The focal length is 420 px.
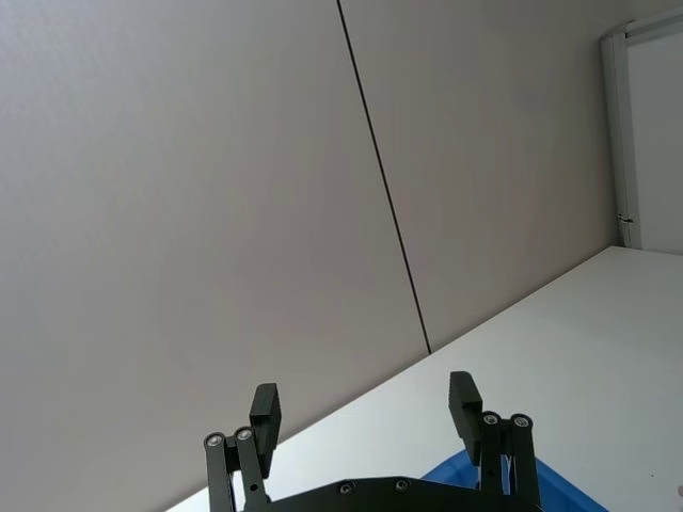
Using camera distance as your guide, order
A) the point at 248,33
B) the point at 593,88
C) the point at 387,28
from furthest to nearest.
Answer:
the point at 593,88 → the point at 387,28 → the point at 248,33

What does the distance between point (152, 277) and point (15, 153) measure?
162mm

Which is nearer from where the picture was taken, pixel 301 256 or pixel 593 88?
pixel 301 256

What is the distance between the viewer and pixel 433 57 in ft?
1.78

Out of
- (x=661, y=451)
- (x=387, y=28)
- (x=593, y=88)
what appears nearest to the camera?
(x=661, y=451)

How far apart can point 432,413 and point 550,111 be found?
483mm

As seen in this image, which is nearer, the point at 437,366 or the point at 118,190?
the point at 118,190

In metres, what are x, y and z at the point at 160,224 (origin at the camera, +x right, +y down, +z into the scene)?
(-0.187, -0.026, 0.430)

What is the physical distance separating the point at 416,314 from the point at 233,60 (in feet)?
1.28

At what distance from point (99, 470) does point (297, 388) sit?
0.22 metres

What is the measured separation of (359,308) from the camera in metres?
0.55

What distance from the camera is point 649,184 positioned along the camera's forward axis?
65.3 centimetres

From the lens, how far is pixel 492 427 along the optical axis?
145 millimetres

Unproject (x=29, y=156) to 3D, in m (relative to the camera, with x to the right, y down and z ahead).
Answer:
(-0.284, -0.085, 0.377)

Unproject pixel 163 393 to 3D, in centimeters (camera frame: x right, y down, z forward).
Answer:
(-19.4, 15.5, 45.1)

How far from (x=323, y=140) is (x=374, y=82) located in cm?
9.9

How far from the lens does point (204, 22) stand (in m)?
0.42

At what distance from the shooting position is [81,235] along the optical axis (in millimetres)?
401

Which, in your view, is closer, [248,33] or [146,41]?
[146,41]

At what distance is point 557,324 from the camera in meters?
0.58

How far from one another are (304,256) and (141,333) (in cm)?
19.4

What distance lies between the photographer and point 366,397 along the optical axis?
547 millimetres

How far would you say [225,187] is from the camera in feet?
1.49
